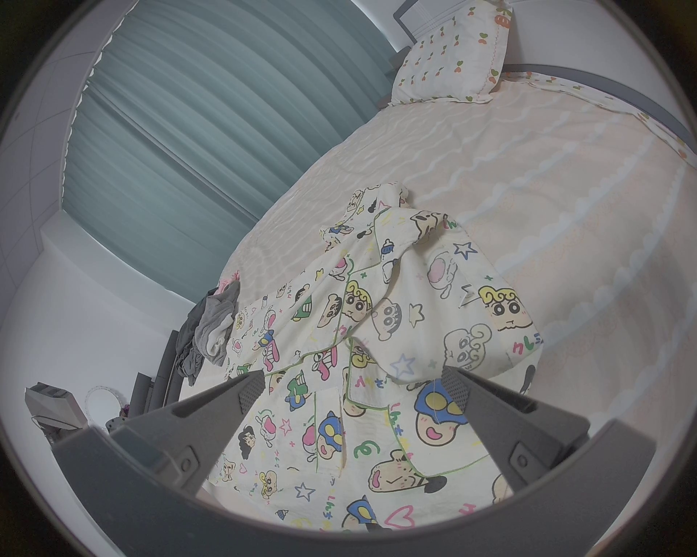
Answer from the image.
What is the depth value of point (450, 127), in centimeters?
The camera is 31.2 centimeters from point (450, 127).

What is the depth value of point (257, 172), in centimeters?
The camera is 125.8 centimeters from point (257, 172).

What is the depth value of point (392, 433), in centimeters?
The camera is 12.2 centimeters from point (392, 433).

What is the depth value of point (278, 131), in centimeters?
The camera is 108.7 centimeters from point (278, 131).

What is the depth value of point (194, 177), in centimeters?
The camera is 114.5 centimeters from point (194, 177).

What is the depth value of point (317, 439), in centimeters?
The camera is 16.9 centimeters from point (317, 439).

